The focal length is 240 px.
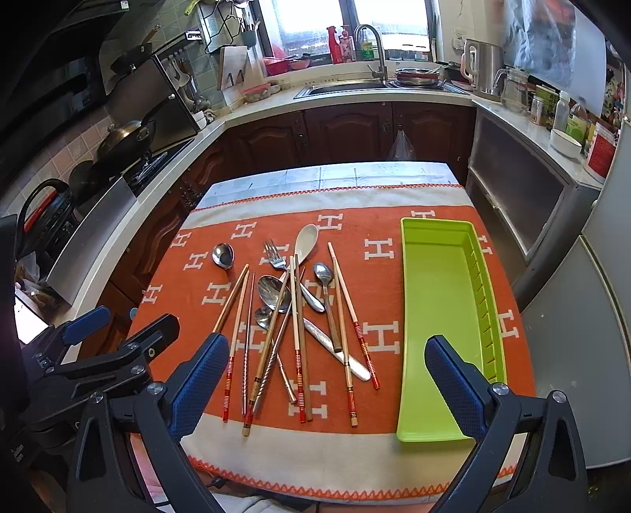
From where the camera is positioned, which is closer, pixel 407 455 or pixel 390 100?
pixel 407 455

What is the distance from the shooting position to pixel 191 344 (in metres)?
0.325

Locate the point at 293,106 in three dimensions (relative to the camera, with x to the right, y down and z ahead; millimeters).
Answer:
(-132, -662, 824)

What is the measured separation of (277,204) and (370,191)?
19.9cm

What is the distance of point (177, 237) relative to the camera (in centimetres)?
50.7

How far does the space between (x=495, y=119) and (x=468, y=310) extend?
777 mm

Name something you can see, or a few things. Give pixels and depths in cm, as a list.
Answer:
- green tray (434, 316): 29.7 cm

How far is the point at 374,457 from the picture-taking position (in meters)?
0.203

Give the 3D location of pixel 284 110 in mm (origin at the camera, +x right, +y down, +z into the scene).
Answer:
(-168, -655, 836)

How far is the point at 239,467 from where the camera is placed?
207mm

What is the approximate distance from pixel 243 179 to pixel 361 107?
1.911ft

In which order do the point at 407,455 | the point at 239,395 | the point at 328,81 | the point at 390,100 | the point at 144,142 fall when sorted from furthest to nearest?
the point at 328,81 → the point at 390,100 → the point at 144,142 → the point at 239,395 → the point at 407,455

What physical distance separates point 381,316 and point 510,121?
807mm

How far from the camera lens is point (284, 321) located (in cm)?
31.9

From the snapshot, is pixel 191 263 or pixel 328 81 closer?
pixel 191 263

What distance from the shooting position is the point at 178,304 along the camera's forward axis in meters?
0.379

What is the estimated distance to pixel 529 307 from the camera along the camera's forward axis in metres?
0.581

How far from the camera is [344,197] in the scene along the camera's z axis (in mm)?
484
